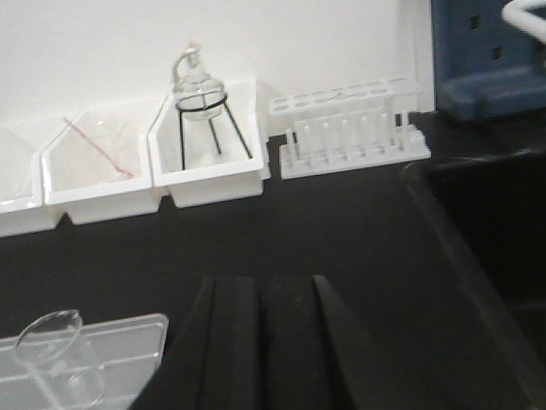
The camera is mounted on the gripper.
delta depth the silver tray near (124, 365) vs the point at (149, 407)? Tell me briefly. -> by 385 mm
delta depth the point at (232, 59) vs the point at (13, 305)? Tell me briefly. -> by 226 mm
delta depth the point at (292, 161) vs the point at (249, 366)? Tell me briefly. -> by 650 mm
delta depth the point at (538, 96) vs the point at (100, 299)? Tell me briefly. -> by 173 mm
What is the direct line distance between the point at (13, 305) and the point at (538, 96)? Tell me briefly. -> Straight line: 782 mm.
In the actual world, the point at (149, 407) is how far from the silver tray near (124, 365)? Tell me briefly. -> Roughly 421 mm in a straight line.
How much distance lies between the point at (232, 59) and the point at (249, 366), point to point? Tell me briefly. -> Estimated: 771 mm.
